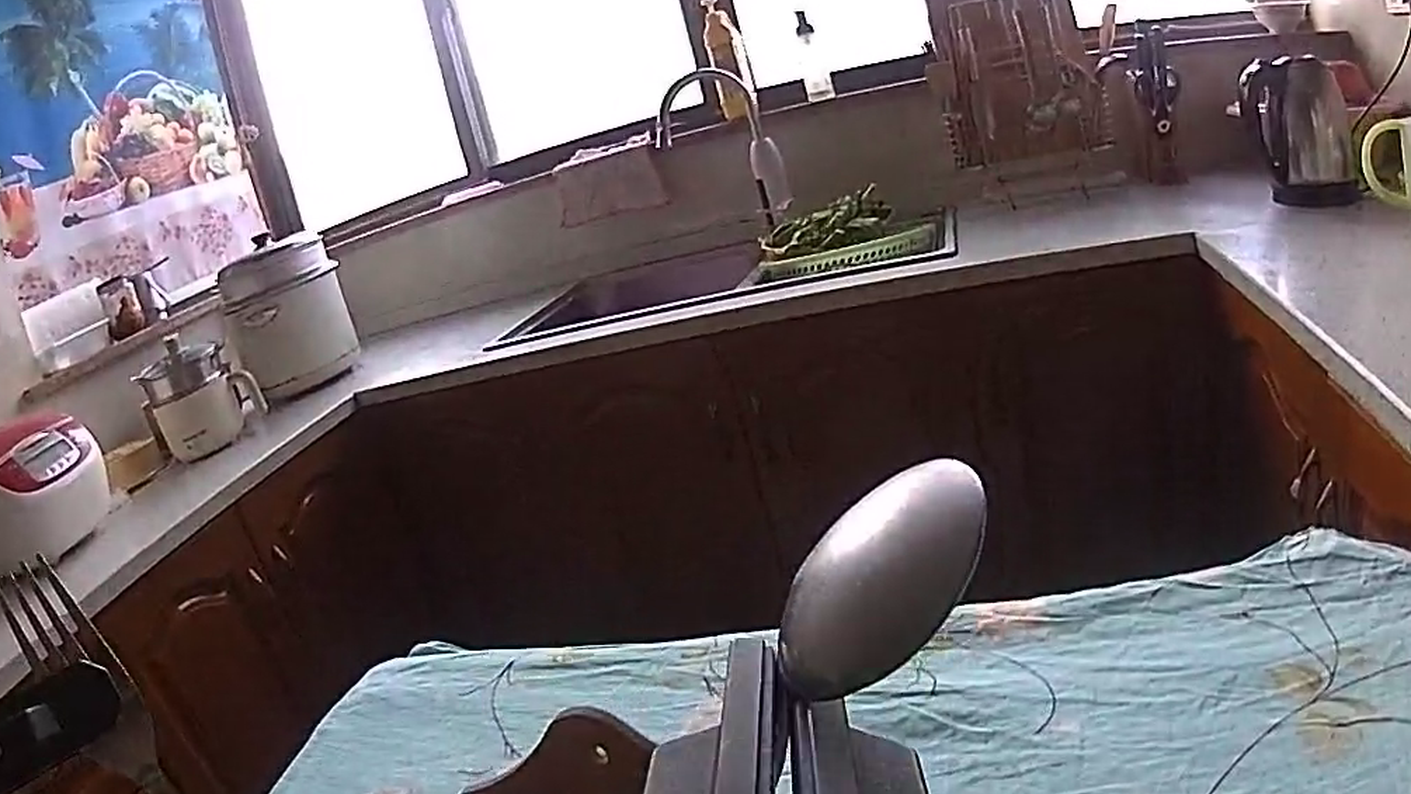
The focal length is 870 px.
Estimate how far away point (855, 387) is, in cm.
127.2
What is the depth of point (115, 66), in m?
1.54
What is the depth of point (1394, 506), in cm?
55.6
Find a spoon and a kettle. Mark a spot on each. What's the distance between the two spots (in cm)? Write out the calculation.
Spoon: pixel (879, 582), depth ≈ 10.5 cm
Kettle: pixel (1293, 100), depth ≈ 103.6 cm
Difference in the image plane ≈ 91.9 cm
Depth difference = 103.6 - 10.5 = 93.1 cm
Straight-line distance = sqrt(difference in the image plane^2 + depth difference^2) = sqrt(91.9^2 + 93.1^2) = 130.8 cm
